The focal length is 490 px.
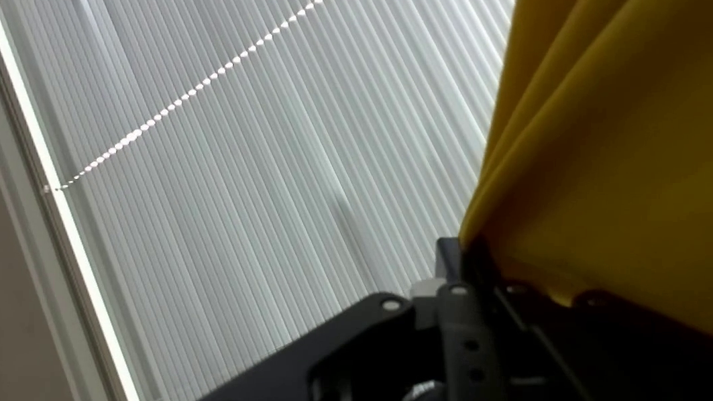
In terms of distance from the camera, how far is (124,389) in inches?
43.25

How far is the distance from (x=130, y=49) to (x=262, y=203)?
0.495 m

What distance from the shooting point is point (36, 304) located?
47.71 inches

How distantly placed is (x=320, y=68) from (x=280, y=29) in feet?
0.417

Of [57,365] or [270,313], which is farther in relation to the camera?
[57,365]

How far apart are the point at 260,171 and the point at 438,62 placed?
402mm

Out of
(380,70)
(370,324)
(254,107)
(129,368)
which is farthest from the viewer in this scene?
(129,368)

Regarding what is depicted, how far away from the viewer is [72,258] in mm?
1177

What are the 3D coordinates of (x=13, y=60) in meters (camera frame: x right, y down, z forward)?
(-0.875, -0.359, 1.294)

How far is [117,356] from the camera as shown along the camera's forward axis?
1116mm

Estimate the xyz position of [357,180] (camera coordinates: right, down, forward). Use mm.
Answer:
(2, -37, 896)

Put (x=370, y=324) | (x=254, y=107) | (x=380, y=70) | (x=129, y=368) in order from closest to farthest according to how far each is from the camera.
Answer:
(x=370, y=324)
(x=380, y=70)
(x=254, y=107)
(x=129, y=368)

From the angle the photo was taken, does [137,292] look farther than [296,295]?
Yes

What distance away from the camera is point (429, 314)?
124mm

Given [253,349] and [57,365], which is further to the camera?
[57,365]

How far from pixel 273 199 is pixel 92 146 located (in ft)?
1.683

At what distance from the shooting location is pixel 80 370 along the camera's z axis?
1.135m

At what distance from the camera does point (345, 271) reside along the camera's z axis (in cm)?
90.2

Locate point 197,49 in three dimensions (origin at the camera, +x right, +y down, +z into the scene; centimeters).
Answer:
(-33.3, -31.8, 104.8)

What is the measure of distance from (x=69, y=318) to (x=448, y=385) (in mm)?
1303

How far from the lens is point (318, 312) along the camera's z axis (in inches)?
36.28

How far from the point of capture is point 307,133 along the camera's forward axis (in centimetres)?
94.0

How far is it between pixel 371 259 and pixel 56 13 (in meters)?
1.005
